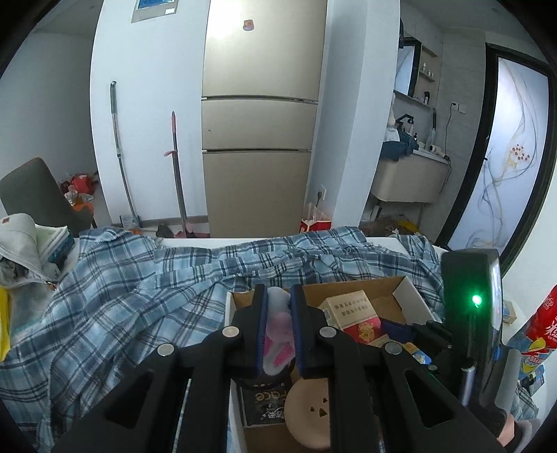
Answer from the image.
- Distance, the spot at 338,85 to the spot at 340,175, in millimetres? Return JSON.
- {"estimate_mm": 598}
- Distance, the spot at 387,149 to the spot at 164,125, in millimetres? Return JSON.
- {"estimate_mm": 1456}
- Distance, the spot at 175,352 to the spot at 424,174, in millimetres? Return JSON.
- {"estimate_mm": 1731}
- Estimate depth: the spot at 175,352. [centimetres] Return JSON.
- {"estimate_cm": 6.2}
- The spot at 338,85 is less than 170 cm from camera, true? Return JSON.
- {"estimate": true}
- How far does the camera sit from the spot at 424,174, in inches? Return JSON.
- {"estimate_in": 50.4}
